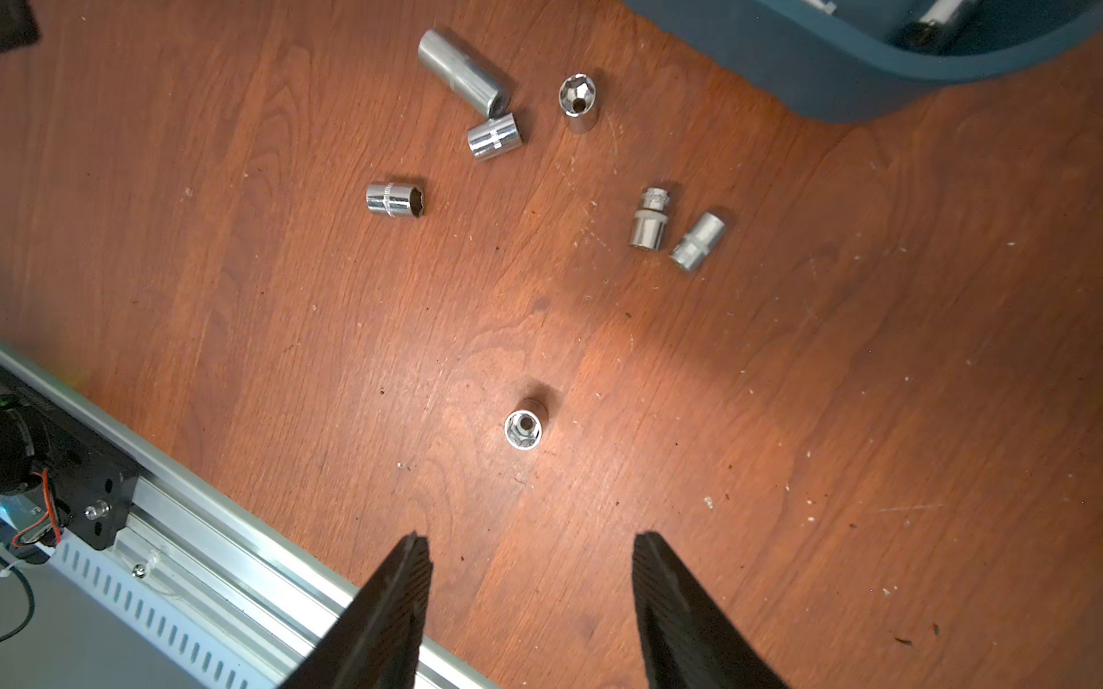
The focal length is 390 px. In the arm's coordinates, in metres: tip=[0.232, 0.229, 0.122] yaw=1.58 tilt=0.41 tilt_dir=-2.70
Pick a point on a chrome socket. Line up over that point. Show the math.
Chrome socket: pixel (649, 225)
Where the gripper would land: (578, 422)
Error right in the picture ≈ 0.033 m
Error up in the picture ≈ 0.092 m
Picture right, in the arm's axes = (cos(yaw), sin(yaw)) = (cos(1.58), sin(1.58)) = (-0.009, 1.000)
Picture up, in the arm's axes = (-sin(yaw), cos(yaw)) = (-1.000, -0.009)
Move = error right × picture right + error up × picture up = 0.033 × (-0.009, 1.000) + 0.092 × (-1.000, -0.009) = (-0.092, 0.032) m
New position = tip + move = (0.232, 0.229) + (-0.092, 0.032) = (0.140, 0.261) m
Length of the move = √((-0.092)² + 0.032²) = 0.097 m
Lined up already (within 0.02 m)? 0.097 ≥ 0.02, so no
